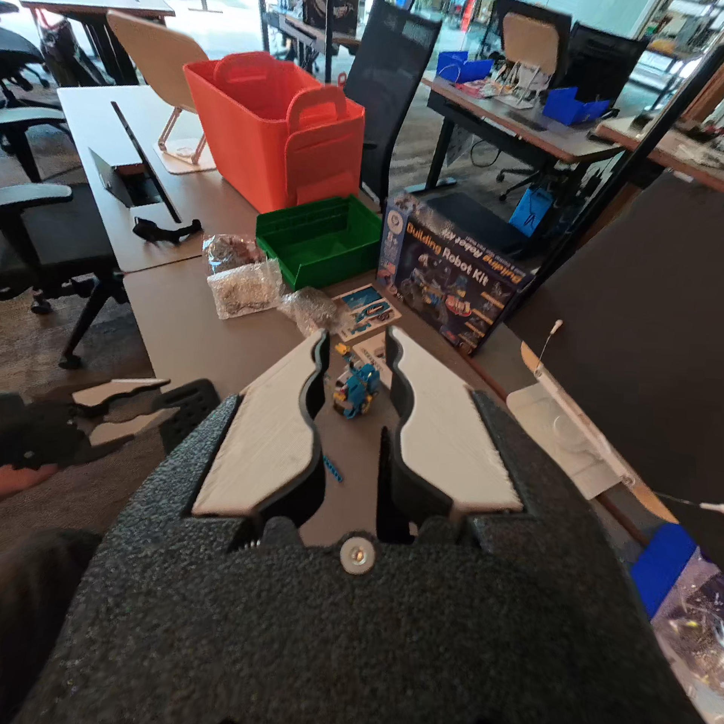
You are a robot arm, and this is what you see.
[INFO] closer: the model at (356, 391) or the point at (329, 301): The model at (356, 391)
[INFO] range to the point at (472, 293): 583 mm
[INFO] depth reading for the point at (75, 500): 1018 mm
